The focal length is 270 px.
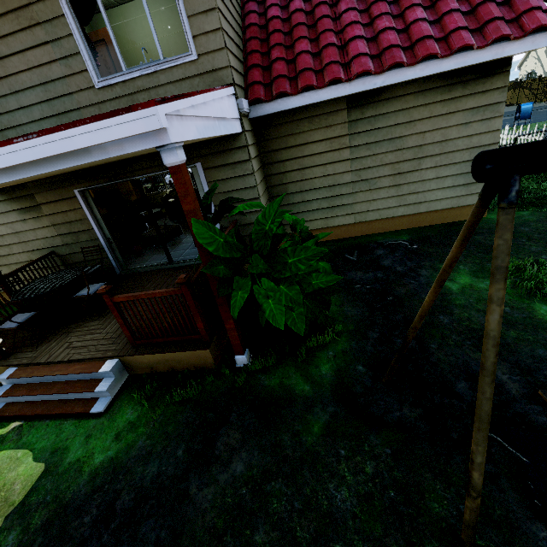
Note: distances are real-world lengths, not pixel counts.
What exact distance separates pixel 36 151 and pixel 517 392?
202 inches

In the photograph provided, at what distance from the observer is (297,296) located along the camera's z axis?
2.53 meters

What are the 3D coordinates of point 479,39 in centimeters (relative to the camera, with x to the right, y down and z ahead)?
(352, -399, 467)

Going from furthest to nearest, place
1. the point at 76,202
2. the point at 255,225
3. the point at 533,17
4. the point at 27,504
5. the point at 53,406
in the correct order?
the point at 76,202 > the point at 533,17 > the point at 53,406 > the point at 27,504 > the point at 255,225

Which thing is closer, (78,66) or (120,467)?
(120,467)

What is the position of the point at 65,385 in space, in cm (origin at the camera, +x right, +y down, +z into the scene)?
(-301, 162, 396)

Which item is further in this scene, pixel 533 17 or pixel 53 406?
pixel 533 17

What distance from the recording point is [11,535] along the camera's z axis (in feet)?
8.35

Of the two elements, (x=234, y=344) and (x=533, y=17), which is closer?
(x=234, y=344)

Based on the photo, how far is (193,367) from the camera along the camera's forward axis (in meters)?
3.94

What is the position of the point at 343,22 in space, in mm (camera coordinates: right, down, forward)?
(1382, -4976, 5426)

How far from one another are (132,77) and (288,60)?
118 inches

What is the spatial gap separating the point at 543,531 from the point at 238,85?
665 cm

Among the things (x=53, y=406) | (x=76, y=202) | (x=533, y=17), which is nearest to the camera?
(x=53, y=406)

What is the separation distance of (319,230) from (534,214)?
4.67 m

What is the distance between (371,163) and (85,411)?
22.4 ft

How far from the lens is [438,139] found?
577 cm

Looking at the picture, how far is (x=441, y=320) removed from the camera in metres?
3.82

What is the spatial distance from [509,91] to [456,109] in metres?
39.4

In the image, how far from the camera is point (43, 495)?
2.81 meters

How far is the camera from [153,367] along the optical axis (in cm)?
402

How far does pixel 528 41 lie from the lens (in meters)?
4.56

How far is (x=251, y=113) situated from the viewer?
5.47 meters
